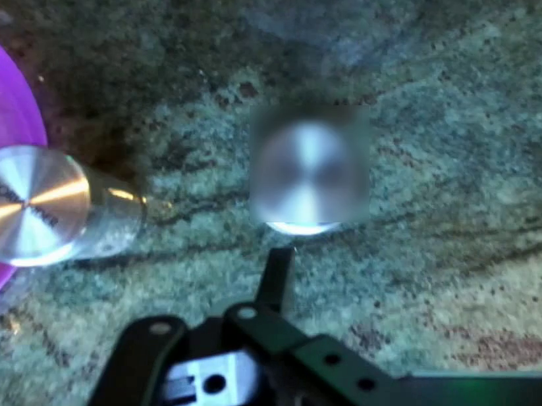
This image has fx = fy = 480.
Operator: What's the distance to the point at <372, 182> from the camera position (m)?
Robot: roughly 0.279 m
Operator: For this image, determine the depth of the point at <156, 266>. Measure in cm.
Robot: roughly 27.3 cm
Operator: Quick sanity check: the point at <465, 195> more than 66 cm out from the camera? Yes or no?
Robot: no
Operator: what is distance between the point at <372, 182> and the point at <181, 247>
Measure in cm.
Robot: roughly 11.5 cm
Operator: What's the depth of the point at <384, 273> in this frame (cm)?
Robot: roughly 27.5 cm
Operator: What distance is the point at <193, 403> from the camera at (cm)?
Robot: roughly 11.4 cm
